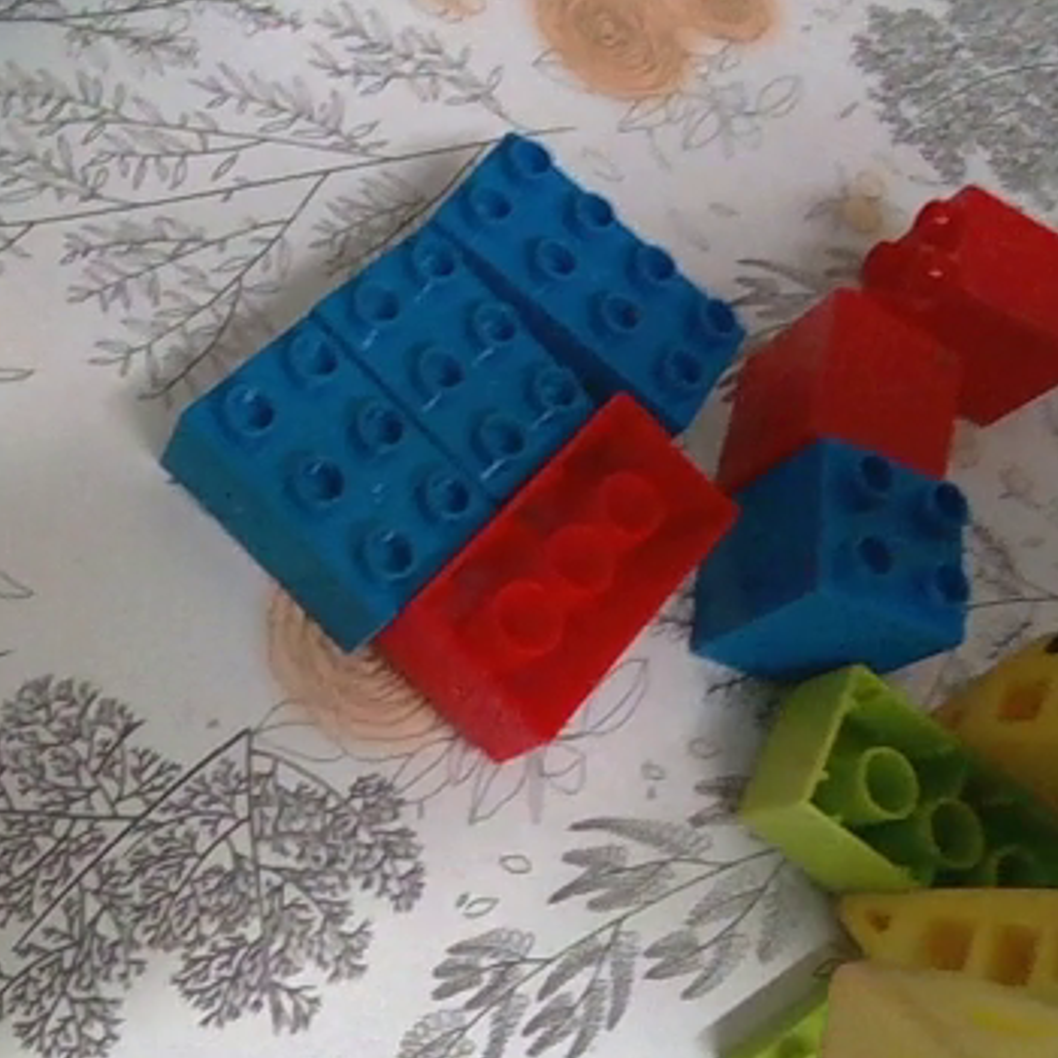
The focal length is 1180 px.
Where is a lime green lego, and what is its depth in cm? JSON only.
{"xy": [866, 790], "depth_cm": 20.9}
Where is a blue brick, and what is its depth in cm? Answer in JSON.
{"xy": [838, 569], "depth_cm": 20.1}
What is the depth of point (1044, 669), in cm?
21.7
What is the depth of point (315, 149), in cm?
24.1
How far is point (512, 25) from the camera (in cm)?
27.2
